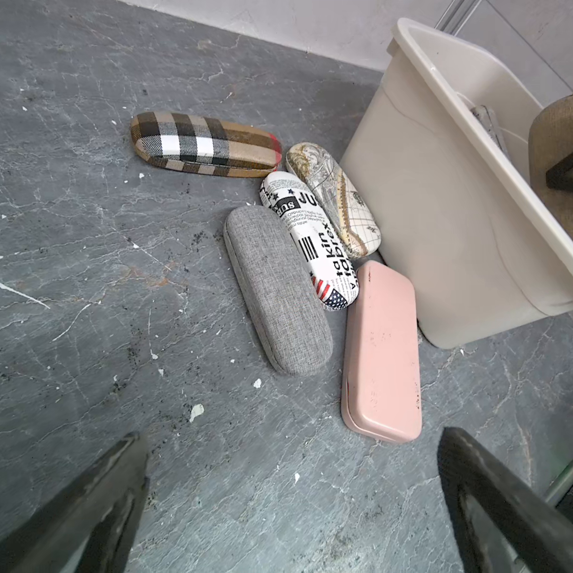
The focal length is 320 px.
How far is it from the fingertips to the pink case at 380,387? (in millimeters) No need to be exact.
approx. 205 mm
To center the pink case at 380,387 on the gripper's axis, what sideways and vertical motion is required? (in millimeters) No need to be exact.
75 mm to the right, 122 mm down
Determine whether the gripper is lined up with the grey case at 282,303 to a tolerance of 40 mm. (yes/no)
no
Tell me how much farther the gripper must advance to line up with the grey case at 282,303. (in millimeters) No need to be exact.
approx. 171 mm
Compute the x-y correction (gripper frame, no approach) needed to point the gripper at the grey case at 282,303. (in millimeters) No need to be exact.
11 mm to the left, 56 mm down
